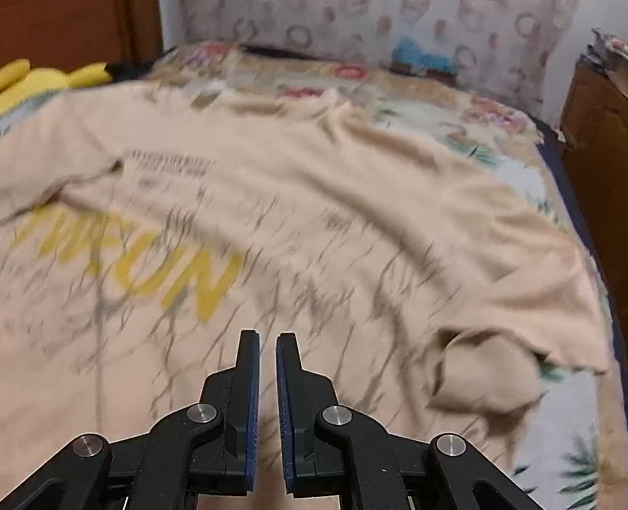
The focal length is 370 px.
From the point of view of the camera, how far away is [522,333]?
0.169 metres

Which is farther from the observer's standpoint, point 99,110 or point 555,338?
point 99,110

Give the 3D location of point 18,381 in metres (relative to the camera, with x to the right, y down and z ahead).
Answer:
(-0.145, 0.066, 0.133)

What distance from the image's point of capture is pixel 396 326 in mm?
177

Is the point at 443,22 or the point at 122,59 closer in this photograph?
the point at 122,59

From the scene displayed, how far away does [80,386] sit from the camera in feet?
0.458

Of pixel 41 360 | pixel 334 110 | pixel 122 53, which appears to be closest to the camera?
pixel 41 360

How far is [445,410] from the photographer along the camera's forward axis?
146 millimetres

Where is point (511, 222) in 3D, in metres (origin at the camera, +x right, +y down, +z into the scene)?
(0.142, -0.022, 0.237)

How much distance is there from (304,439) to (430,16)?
206.7cm

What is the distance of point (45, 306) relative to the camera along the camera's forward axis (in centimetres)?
16.7

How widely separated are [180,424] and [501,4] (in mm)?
2115

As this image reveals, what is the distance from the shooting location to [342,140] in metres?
0.303

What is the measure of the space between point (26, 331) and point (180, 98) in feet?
0.974

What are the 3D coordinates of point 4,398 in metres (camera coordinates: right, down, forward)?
(-0.149, 0.074, 0.124)

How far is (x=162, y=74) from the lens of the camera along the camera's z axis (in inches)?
42.72

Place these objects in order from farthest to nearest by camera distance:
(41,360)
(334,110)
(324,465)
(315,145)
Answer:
1. (334,110)
2. (315,145)
3. (41,360)
4. (324,465)

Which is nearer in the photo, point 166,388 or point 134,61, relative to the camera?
point 166,388

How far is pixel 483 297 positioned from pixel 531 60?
6.602 feet

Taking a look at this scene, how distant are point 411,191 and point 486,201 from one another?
0.193 ft

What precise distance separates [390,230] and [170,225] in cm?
13.6

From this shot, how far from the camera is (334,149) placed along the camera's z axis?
29.3 centimetres

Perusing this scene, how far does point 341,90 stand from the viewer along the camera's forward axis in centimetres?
113.0
